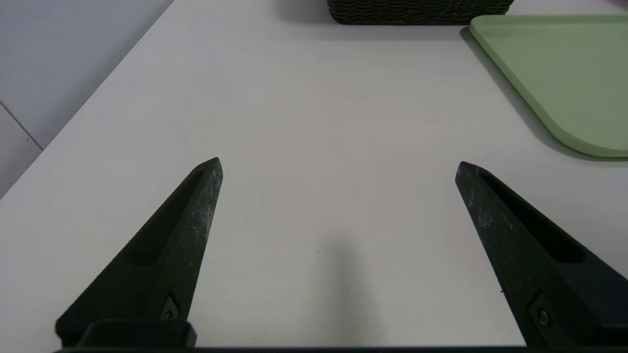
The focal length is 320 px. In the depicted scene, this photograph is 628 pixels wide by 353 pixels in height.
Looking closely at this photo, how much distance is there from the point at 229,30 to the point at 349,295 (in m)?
0.384

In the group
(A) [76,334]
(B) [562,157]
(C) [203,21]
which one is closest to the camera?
(A) [76,334]

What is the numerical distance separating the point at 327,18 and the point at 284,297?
40.3cm

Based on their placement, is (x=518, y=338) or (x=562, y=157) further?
(x=562, y=157)

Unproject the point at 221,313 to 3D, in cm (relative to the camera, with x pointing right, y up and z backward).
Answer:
(-5.0, -7.2, -16.9)

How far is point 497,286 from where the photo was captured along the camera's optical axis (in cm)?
17.8

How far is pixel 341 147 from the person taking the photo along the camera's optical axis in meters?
0.259

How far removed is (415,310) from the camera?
169 mm

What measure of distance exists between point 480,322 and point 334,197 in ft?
0.370

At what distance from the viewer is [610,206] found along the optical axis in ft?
0.708

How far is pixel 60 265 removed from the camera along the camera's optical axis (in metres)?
0.189

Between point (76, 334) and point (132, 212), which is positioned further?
point (132, 212)

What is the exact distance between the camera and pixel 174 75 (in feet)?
1.123

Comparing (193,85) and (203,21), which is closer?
(193,85)

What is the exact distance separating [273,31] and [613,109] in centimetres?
37.9

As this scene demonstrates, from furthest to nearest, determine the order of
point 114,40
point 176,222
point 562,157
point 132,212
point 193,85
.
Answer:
point 114,40, point 193,85, point 562,157, point 132,212, point 176,222

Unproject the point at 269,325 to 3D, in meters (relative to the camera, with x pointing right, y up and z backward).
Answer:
(-0.023, -0.077, -0.165)

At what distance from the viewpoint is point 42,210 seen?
0.218 meters

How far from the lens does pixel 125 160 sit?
25.2 centimetres

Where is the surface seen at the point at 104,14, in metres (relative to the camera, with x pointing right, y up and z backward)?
(-0.238, 0.187, -0.356)

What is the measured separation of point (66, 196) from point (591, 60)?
0.530 meters

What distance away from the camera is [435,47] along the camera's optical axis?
0.383 meters

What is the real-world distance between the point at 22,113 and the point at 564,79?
0.509m
